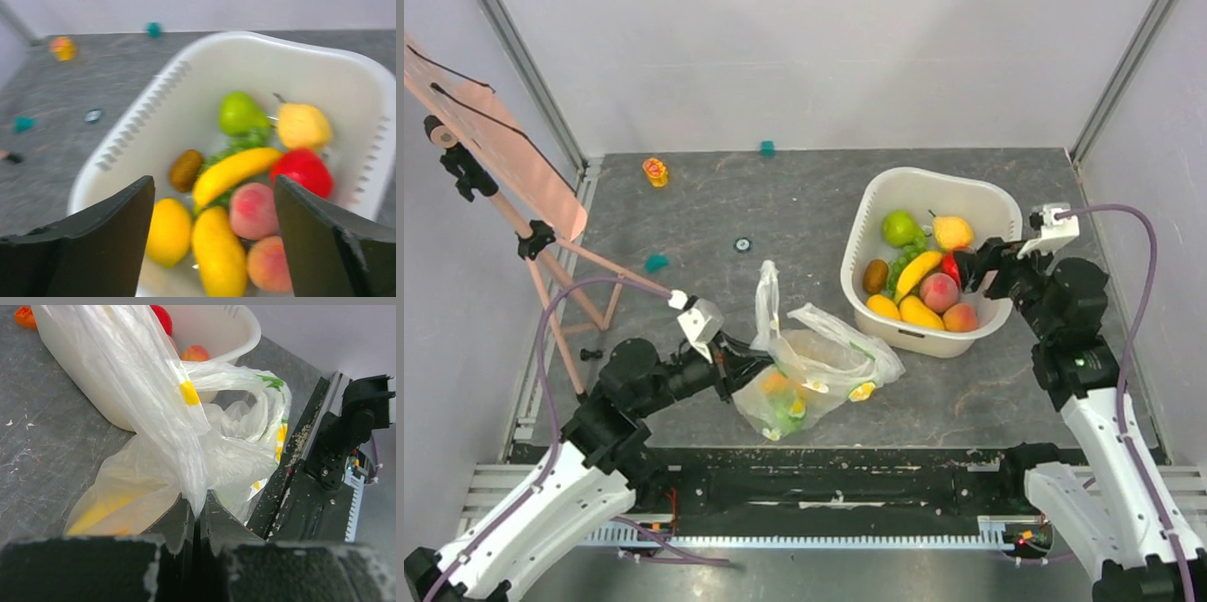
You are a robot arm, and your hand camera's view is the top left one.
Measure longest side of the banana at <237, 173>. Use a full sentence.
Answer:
The longest visible dimension of the banana at <237, 173> is 131 millimetres.
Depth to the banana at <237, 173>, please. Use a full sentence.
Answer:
The camera sees the banana at <237, 173> at a depth of 348 millimetres.
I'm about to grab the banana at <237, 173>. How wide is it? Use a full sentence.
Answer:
The physical width of the banana at <237, 173> comes out to 37 millimetres.
